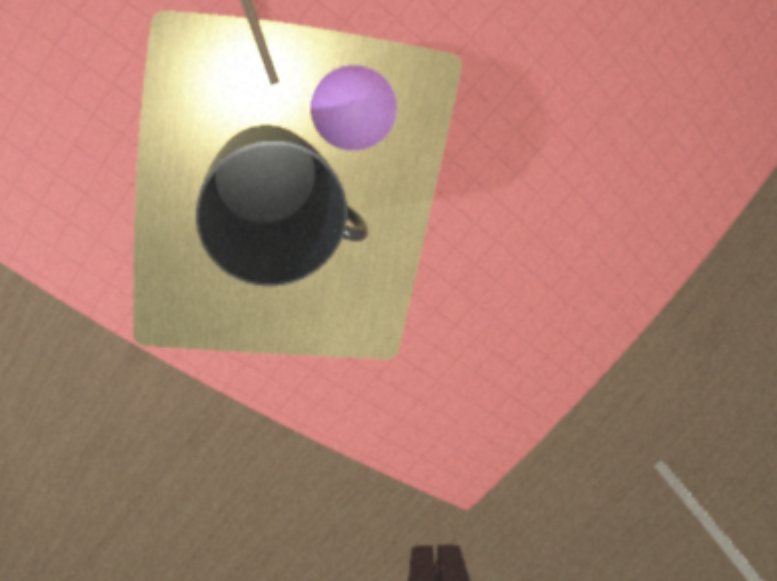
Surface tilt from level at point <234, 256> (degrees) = 88
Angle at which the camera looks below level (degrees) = 61
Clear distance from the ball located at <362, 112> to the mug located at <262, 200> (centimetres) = 0.9
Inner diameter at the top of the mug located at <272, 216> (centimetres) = 9.6
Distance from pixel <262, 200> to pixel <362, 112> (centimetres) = 12.3
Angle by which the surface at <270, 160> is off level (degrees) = 0
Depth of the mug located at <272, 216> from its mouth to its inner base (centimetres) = 10.7
